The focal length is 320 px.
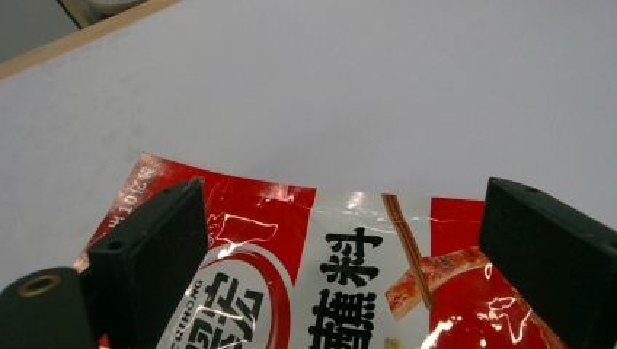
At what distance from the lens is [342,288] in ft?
0.446

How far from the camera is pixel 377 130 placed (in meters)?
0.196

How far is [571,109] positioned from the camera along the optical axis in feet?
0.604

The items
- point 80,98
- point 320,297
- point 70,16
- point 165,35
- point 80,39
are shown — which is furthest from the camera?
point 70,16

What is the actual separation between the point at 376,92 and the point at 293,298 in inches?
5.66

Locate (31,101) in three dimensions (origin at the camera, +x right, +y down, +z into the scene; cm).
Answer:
(-23.7, -6.3, 26.8)

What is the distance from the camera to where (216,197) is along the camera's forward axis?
0.571 feet

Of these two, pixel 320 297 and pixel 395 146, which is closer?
pixel 320 297

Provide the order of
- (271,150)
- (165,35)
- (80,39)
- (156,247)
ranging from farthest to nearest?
(80,39) → (165,35) → (271,150) → (156,247)

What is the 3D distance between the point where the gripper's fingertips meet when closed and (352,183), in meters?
0.065

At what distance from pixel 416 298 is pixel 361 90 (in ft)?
0.465

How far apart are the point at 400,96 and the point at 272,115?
0.087m

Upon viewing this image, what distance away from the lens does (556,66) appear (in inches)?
8.09

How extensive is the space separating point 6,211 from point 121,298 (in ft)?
0.692

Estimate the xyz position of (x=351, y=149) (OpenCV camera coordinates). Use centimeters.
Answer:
(2.6, -1.5, 19.0)

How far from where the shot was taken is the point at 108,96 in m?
0.256

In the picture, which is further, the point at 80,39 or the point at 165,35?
the point at 80,39

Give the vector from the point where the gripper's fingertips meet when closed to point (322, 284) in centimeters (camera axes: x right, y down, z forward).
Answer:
(-0.4, 4.1, 2.7)

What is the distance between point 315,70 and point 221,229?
0.138 m

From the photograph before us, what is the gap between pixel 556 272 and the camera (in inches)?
2.71

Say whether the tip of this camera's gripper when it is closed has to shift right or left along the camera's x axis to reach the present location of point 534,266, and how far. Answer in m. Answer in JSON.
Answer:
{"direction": "right", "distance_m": 0.044}

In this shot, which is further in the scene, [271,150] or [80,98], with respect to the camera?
[80,98]

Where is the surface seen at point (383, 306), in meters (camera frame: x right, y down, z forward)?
(0.030, 0.053, 0.126)

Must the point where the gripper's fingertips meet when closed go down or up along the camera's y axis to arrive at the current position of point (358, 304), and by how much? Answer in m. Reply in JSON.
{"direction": "down", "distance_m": 0.046}

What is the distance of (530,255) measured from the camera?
76mm

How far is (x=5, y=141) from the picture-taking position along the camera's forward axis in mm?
242

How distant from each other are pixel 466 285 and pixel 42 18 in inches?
55.52
